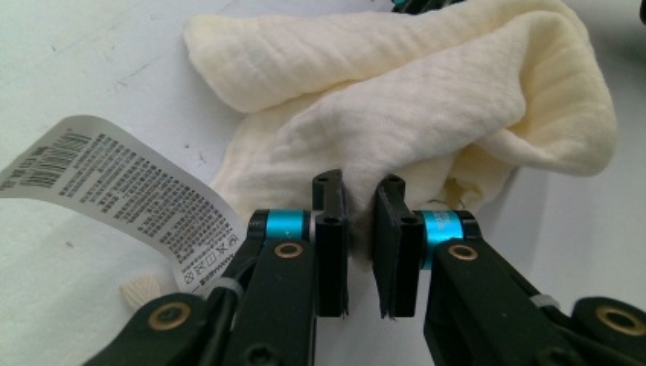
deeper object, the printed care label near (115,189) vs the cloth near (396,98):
The cloth.
